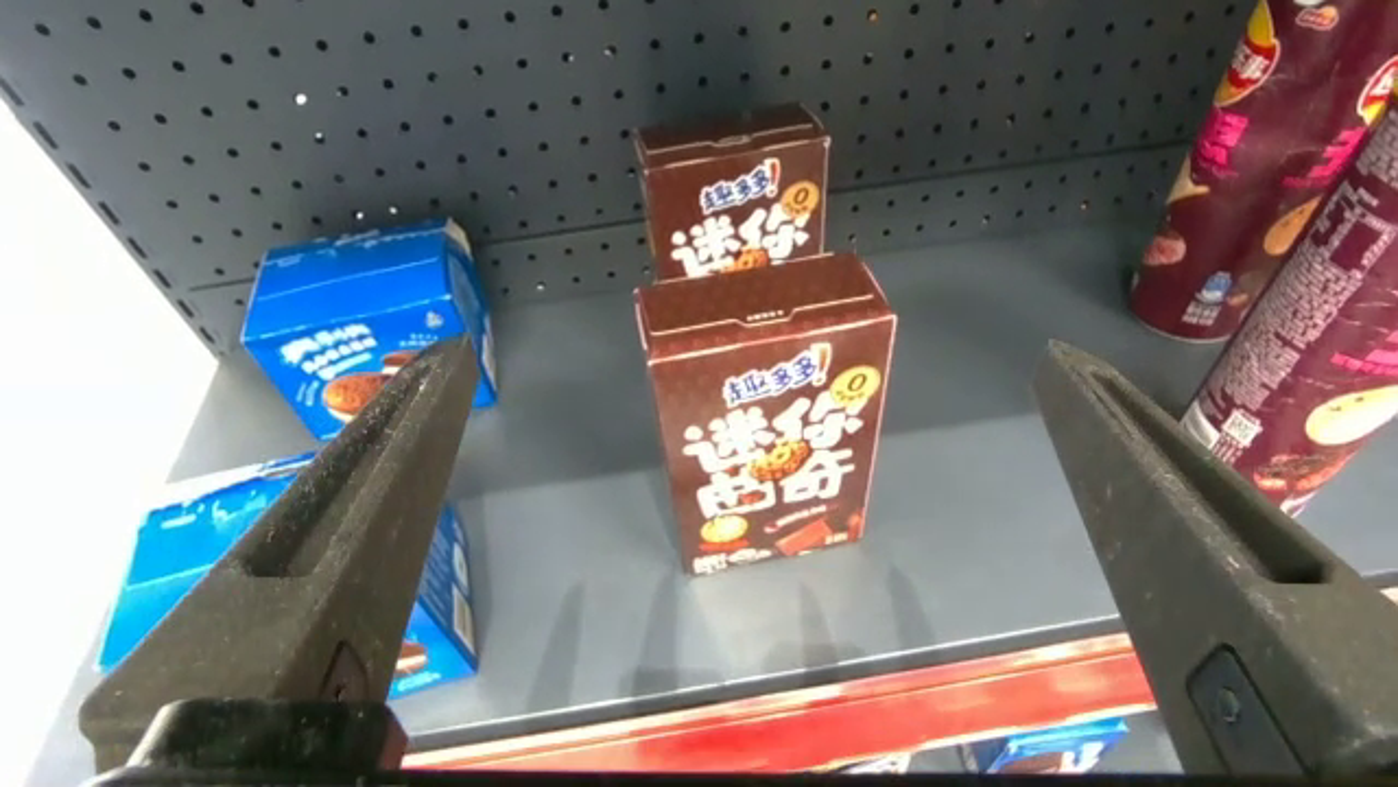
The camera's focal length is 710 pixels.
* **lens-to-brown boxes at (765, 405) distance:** 11.6in.
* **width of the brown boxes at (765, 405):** 3.8in.
